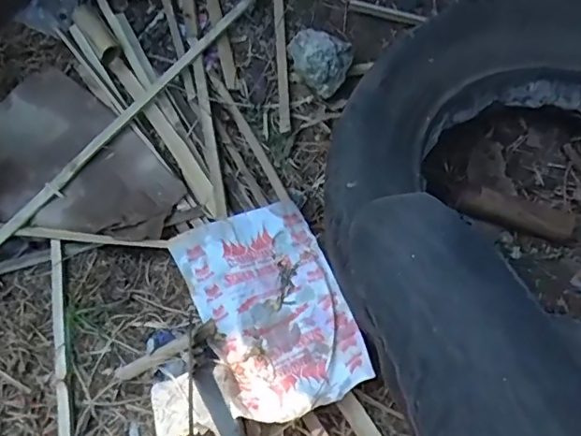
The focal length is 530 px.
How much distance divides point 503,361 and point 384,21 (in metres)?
0.733

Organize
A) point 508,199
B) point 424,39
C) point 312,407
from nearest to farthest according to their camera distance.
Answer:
point 312,407 → point 424,39 → point 508,199

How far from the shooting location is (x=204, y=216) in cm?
84.7

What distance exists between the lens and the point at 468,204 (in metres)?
0.836

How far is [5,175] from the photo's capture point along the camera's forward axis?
865mm

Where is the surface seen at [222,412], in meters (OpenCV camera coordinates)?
(-0.085, 0.241, 0.656)

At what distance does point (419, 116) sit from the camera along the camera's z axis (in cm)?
71.9

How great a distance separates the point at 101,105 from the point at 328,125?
0.393 meters

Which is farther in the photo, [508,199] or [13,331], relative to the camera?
[508,199]

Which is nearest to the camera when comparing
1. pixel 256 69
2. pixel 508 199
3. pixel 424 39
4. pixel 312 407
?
pixel 312 407

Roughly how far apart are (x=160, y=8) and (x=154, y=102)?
0.652 ft

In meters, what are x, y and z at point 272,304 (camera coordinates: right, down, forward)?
(-0.026, 0.124, 0.759)

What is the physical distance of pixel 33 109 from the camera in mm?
911

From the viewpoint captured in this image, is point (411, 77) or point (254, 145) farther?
point (254, 145)

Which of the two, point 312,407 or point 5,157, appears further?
point 5,157

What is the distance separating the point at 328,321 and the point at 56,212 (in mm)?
455

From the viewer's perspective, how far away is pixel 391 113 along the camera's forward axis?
27.90 inches

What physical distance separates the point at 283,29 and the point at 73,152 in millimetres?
424

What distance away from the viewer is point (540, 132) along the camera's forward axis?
0.874 m

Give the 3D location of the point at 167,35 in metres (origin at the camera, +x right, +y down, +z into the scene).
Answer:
(-0.222, -0.332, 0.959)

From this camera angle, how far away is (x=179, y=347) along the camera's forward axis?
2.414 feet

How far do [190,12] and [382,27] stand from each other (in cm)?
35.3

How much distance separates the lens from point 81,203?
837 millimetres
